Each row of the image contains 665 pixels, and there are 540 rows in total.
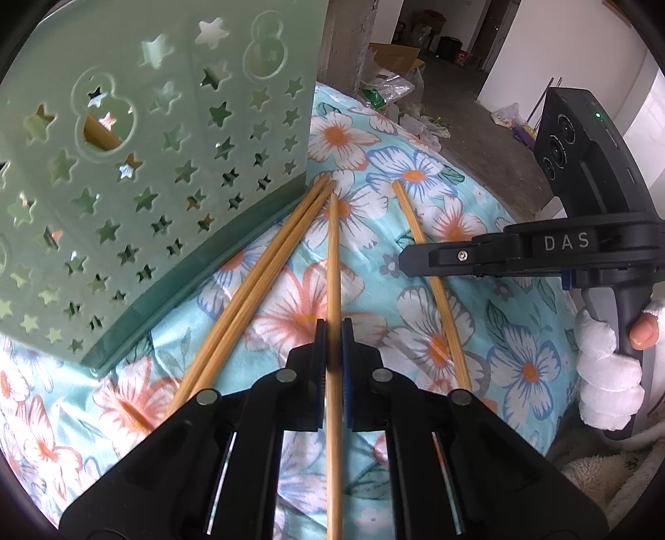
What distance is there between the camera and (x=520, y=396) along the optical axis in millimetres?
114

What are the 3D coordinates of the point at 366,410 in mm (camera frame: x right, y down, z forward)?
(10, 45, 70)

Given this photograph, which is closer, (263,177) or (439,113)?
(263,177)

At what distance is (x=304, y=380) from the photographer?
0.080m

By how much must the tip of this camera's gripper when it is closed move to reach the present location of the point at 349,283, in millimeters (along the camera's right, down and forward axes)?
(9, -24, 10)

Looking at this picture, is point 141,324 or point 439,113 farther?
point 439,113

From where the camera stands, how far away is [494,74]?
1.539 meters

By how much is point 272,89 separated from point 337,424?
14.8 centimetres

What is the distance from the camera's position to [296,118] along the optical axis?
11.0 centimetres

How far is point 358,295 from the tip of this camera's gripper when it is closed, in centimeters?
2.4

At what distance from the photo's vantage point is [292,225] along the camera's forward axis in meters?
0.148

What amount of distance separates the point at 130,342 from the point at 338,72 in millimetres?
662

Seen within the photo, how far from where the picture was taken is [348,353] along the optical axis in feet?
0.312

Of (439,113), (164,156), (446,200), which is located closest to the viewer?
(164,156)

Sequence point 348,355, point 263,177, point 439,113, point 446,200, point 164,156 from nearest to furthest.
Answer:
point 164,156, point 348,355, point 263,177, point 446,200, point 439,113

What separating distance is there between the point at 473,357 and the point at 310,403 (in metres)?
0.106

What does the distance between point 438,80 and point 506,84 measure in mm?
724

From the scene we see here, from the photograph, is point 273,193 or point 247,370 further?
point 273,193

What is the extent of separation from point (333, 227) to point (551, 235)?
11.8 cm

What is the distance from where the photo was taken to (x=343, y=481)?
88 mm

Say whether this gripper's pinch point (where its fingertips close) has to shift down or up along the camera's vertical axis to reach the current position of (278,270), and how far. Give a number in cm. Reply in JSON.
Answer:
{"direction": "up", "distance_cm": 3.1}

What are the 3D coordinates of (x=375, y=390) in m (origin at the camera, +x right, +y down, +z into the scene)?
(0.013, 0.041, 0.074)

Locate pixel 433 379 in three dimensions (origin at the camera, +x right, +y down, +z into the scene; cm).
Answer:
(5.3, 6.2, 12.0)

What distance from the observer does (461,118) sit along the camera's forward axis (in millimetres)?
1502

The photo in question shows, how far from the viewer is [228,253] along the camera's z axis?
0.136 metres

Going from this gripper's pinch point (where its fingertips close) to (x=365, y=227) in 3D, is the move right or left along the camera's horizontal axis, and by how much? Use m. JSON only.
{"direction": "right", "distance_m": 0.020}

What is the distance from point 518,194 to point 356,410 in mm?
1574
